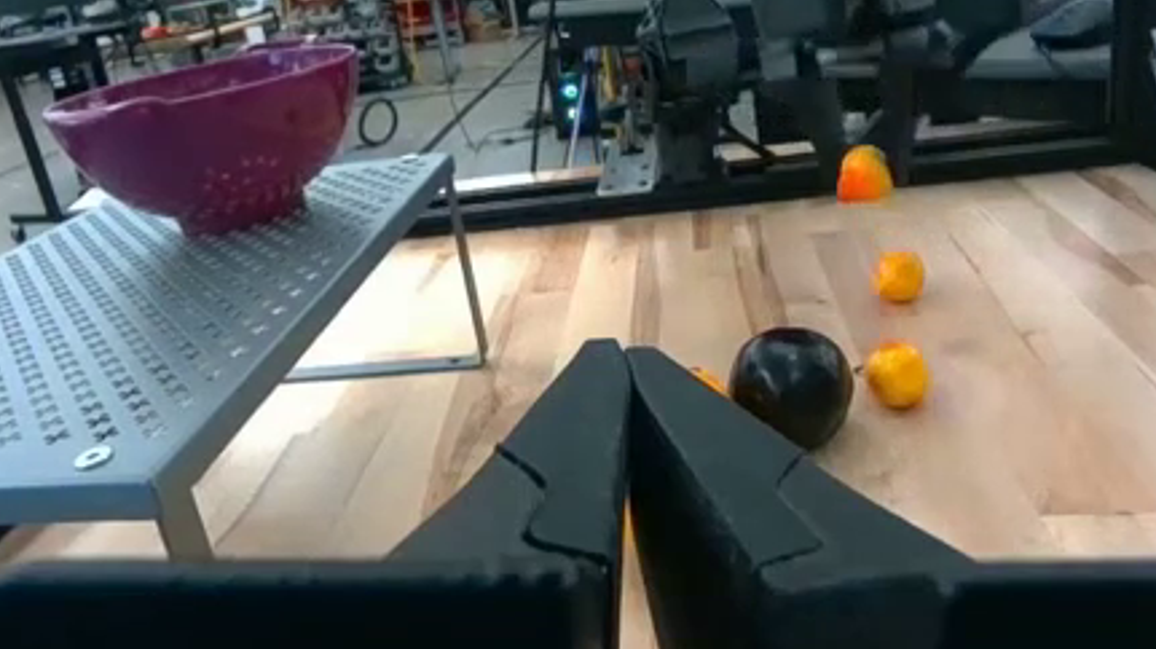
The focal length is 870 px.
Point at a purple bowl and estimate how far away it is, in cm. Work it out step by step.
Location: (205, 140)
Edges: (95, 179), (350, 108)
Span in pixels = sqrt((350 - 95)^2 + (179 - 108)^2) = 265 px
Actual span: about 12.3 cm
Depth = focal length * actual span / span in pixels = 870 * 12.3 / 265 = 40.4 cm
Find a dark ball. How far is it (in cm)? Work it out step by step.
Location: (789, 382)
Edges: (743, 345), (846, 413)
Span in pixels = sqrt((846 - 743)^2 + (413 - 345)^2) = 123 px
Actual span: about 5.6 cm
Depth = focal length * actual span / span in pixels = 870 * 5.6 / 123 = 39.6 cm
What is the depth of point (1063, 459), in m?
0.381
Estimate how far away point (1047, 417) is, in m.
0.410
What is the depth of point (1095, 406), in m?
0.410
